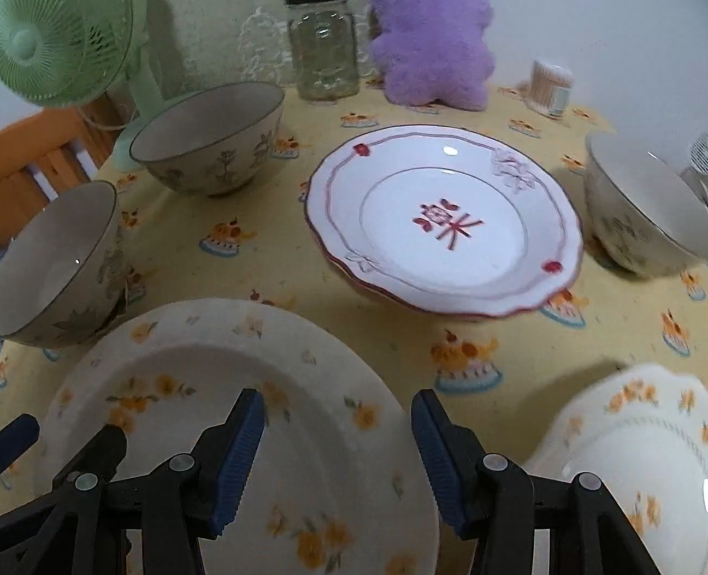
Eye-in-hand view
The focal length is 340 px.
Prompt: need distance pixel (354, 261) to pixel (570, 80)
(1) 386 mm
(2) 797 mm
(3) 1643 mm
(4) 187 mm
Response: (1) 386 mm

Prompt: what is distance of pixel (559, 351) to the camera
(1) 274 mm
(2) 454 mm
(3) 165 mm
(4) 100 mm
Response: (3) 165 mm

Prompt: What's the 3D distance pixel (559, 351) to pixel (572, 138)?
(1) 423 mm
(2) 612 mm
(3) 292 mm
(4) 201 mm
Response: (3) 292 mm

Prompt: Give me the range from the camera to pixel (561, 493).
(1) 100 mm
(2) 259 mm
(3) 62 mm
(4) 161 mm
Response: (3) 62 mm

Prompt: Give the range difference of pixel (448, 219) relative to pixel (266, 424).
(1) 53 mm
(2) 113 mm
(3) 78 mm
Response: (3) 78 mm

Prompt: Is distance camera to pixel (354, 261) smaller than 300 mm?
(1) No
(2) Yes
Response: (2) Yes

Prompt: At what distance from the camera does pixel (572, 138) appear?
(1) 307 mm
(2) 1462 mm
(3) 670 mm
(4) 141 mm
Response: (1) 307 mm

